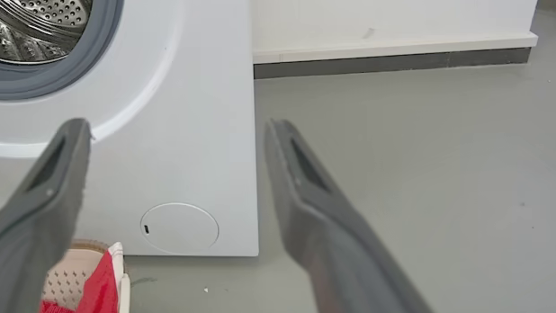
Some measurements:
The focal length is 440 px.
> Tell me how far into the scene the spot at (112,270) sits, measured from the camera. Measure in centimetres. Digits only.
49.8
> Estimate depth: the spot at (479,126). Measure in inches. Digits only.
39.9
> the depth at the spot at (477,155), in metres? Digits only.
0.939
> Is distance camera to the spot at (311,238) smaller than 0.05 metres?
No.
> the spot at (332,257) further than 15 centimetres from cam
No.
